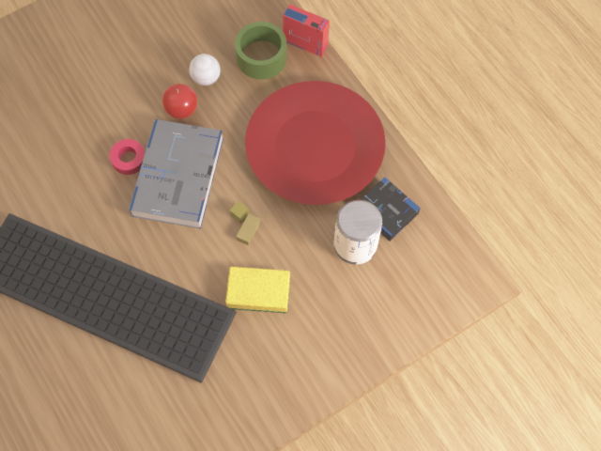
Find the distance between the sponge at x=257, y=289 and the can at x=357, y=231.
0.19 m
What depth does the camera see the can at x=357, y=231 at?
1.45 m
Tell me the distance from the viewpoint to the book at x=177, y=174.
1.58 m
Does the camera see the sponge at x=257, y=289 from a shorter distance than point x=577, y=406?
yes
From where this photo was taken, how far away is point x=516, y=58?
2.48 m
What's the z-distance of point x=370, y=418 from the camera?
2.09 m
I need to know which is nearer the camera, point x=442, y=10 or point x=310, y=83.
point x=310, y=83
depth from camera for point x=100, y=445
1.42 m
